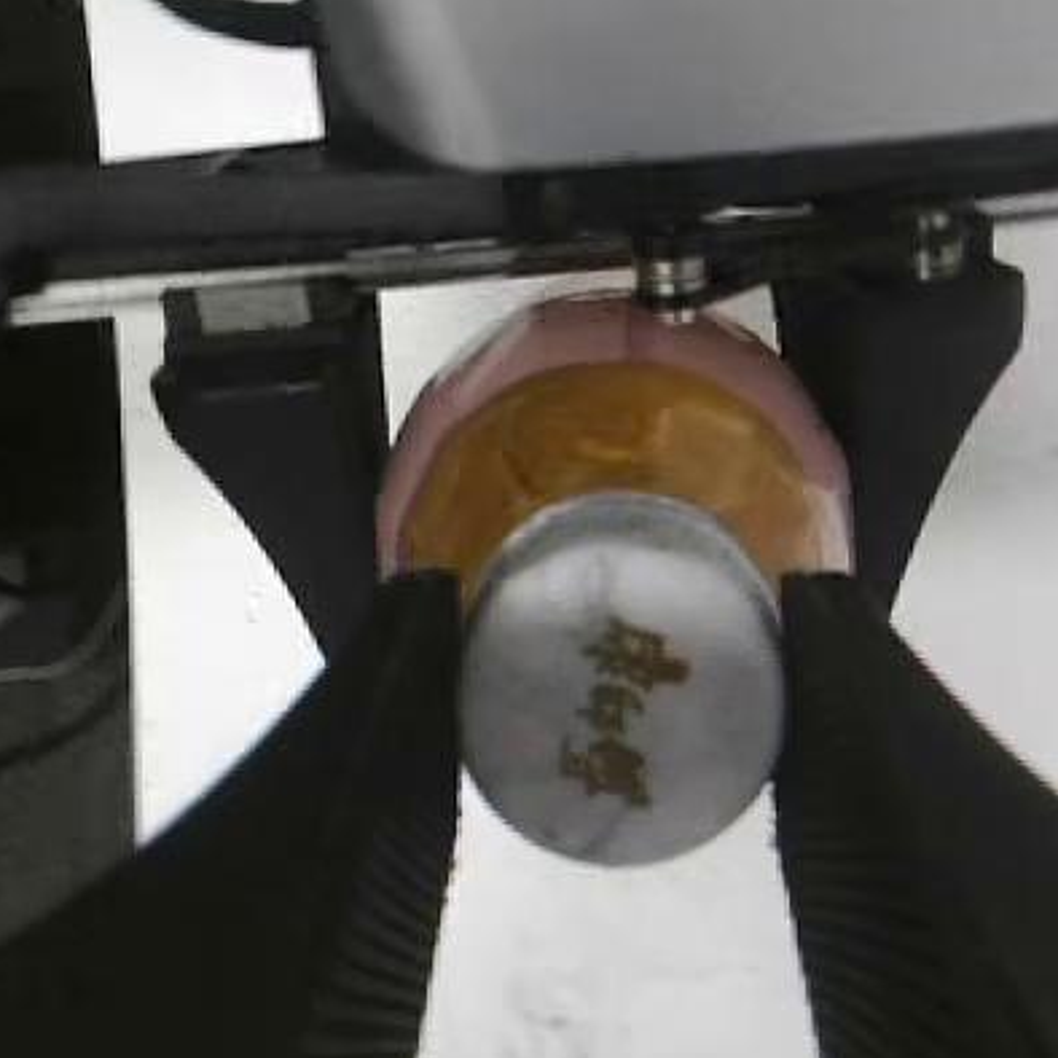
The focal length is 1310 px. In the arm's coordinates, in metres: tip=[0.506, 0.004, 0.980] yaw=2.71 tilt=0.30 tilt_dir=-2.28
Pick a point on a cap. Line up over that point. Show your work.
Cap: at (621, 704)
Spot straight below the gripper: (624, 677)
Gap right in the picture: about -0.001 m
Gap up in the picture: about 0.000 m
Picture right, in the arm's axes = (cos(yaw), sin(yaw)) = (cos(2.71), sin(2.71)) = (-0.908, 0.418)
Picture up, in the arm's axes = (-sin(yaw), cos(yaw)) = (-0.418, -0.908)
Move = gap right * picture right + gap up * picture up = -0.001 * (-0.908, 0.418) + 0.000 * (-0.418, -0.908) = (0.001, 0.000) m
New position = tip + move = (0.506, 0.004) + (0.001, 0.000) = (0.507, 0.004) m
Distance to move = sqrt(0.001^2 + 0.000^2) = 0.001 m
Lined up already (within 0.02 m)? 0.001 < 0.02, so yes
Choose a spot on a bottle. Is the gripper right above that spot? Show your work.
Bottle: at (616, 471)
Spot straight below the gripper: (624, 677)
Gap right in the picture: about 0.001 m
Gap up in the picture: about 0.015 m
Picture right, in the arm's axes = (cos(yaw), sin(yaw)) = (cos(2.71), sin(2.71)) = (-0.908, 0.418)
Picture up, in the arm's axes = (-sin(yaw), cos(yaw)) = (-0.418, -0.908)
Move = gap right * picture right + gap up * picture up = 0.001 * (-0.908, 0.418) + 0.015 * (-0.418, -0.908) = (-0.007, -0.013) m
New position = tip + move = (0.506, 0.004) + (-0.007, -0.013) = (0.499, -0.009) m
Distance to move = sqrt((-0.007)^2 + (-0.013)^2) = 0.015 m
Lined up (within 0.02 m)? 0.015 < 0.02, so yes
